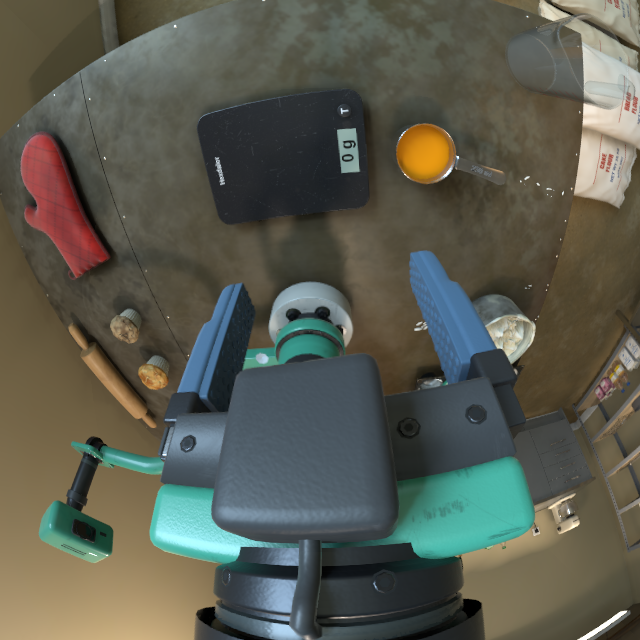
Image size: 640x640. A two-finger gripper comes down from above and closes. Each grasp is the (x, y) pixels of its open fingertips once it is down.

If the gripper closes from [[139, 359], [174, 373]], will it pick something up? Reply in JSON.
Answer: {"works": false, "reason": "slips"}

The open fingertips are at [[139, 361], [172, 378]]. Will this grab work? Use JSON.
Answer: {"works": true}

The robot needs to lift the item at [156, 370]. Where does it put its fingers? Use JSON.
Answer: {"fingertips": [[138, 363], [172, 379]]}

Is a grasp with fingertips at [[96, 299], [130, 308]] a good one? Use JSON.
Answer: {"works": false, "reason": "misses"}

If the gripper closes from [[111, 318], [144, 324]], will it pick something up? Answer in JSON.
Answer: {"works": true}

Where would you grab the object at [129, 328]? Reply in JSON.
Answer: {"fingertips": [[112, 311], [144, 336]]}

